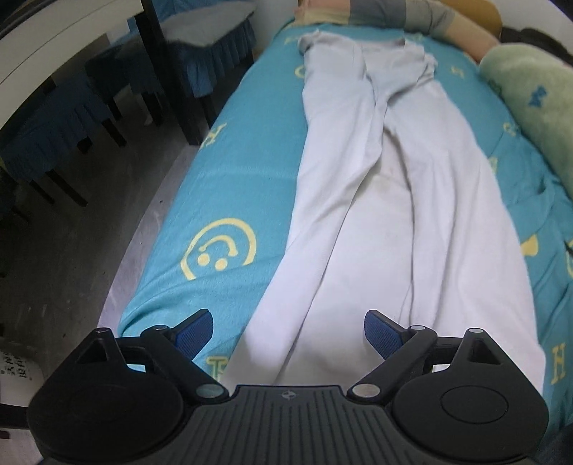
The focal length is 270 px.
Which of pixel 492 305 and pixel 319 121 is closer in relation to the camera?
pixel 492 305

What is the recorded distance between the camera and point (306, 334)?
0.646 ft

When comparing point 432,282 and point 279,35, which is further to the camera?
point 279,35

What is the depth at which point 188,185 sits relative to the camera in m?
0.31

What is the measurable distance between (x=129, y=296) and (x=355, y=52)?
81.4 centimetres

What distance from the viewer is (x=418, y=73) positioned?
0.35 meters

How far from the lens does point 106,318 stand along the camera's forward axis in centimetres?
64.7

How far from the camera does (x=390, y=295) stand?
20.4 centimetres

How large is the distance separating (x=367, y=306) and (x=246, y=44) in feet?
3.65

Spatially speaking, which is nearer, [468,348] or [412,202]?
[468,348]

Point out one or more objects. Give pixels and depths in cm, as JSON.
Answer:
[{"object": "turquoise bed sheet", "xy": [229, 179], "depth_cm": 29.4}]

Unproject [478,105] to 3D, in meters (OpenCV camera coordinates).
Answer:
(0.357, -0.273, 0.352)

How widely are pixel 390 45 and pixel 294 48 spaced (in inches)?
8.22

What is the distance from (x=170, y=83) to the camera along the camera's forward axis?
2.173 ft

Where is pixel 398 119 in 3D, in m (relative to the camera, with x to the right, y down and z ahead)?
(0.143, -0.170, 0.298)

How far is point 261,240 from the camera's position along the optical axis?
0.813 feet

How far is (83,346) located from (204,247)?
0.18 m

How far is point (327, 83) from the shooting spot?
1.079 feet
